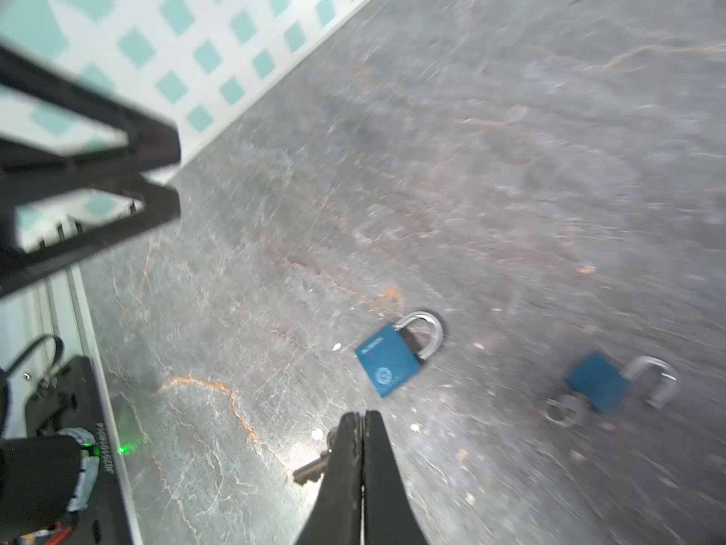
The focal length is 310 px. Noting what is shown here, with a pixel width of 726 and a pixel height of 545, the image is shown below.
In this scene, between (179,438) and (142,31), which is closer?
(179,438)

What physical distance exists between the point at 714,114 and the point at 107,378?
0.56 m

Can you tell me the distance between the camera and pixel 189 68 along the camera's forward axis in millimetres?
389

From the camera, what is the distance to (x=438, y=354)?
22.6 centimetres

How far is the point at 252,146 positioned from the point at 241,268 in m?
0.15

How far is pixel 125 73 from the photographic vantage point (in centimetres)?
35.4

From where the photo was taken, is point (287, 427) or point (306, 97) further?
point (306, 97)

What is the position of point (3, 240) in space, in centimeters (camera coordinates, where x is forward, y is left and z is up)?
(11.7, 13.8, 1.2)

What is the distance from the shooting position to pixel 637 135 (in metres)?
0.24

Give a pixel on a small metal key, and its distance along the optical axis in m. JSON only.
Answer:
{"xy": [309, 471], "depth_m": 0.221}

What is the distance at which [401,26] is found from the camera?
36.1 centimetres

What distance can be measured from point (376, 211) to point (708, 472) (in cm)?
25.7

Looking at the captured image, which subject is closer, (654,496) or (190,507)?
(654,496)

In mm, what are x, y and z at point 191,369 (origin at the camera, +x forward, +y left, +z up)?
(278, 155, -81)

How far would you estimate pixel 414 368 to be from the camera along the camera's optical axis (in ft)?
0.70

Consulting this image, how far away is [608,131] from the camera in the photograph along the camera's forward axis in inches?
9.65

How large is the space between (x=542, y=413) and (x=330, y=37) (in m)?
0.45

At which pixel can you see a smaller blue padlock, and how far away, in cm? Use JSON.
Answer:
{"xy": [597, 382], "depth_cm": 18.6}

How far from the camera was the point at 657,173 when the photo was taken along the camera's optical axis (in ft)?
0.73
